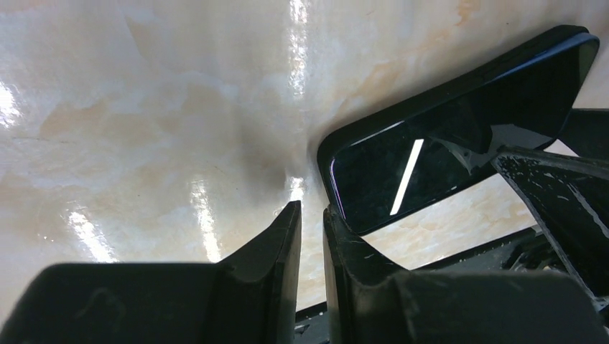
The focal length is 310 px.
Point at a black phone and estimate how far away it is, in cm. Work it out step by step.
Position in the image: (400, 159)
Edges: (327, 194), (588, 71)
Span in the image = √((588 − 327)² + (194 − 71)²) = 289 px
True span ≈ 15.4 cm
Depth = focal length × true span ÷ span in the image = 310 × 15.4 ÷ 289 = 16.5 cm
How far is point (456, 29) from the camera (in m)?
0.134
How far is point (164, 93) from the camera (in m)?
0.105
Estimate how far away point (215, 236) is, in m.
0.155
